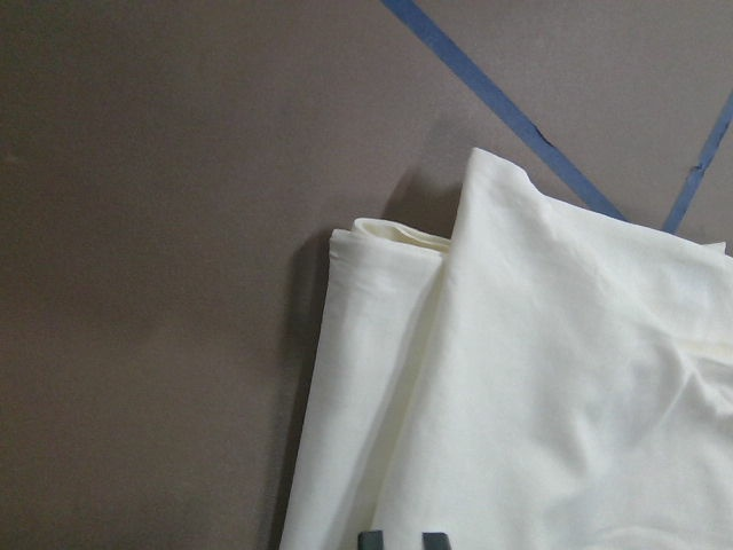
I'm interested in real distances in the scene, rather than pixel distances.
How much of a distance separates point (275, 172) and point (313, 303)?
53mm

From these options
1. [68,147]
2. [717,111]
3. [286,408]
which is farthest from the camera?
[717,111]

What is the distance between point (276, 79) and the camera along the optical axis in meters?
0.199

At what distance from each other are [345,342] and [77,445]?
0.323 ft

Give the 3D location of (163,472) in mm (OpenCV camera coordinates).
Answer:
(-74, 71, 194)

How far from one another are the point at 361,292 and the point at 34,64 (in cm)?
13.0

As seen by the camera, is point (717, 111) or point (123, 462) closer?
point (123, 462)

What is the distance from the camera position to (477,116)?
0.234 meters

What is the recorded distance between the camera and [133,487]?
0.190 meters

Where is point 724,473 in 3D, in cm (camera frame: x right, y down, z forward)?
(20.1, 11.0, 29.7)

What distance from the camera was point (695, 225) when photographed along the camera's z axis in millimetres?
295

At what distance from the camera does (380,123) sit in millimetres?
217

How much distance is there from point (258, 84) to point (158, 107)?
0.120 feet

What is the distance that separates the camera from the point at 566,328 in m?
0.221

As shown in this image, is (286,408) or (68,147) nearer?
(68,147)

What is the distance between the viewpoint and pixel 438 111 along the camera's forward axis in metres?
0.226

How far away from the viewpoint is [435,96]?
0.740 feet

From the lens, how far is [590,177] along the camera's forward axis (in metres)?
0.262

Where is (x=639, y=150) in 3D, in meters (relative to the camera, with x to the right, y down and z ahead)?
(0.140, -0.066, 0.274)

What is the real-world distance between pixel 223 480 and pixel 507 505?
0.115m

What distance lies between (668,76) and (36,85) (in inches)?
11.36

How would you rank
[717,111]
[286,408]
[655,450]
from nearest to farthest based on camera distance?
[286,408] < [655,450] < [717,111]

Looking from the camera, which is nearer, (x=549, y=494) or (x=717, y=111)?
(x=549, y=494)
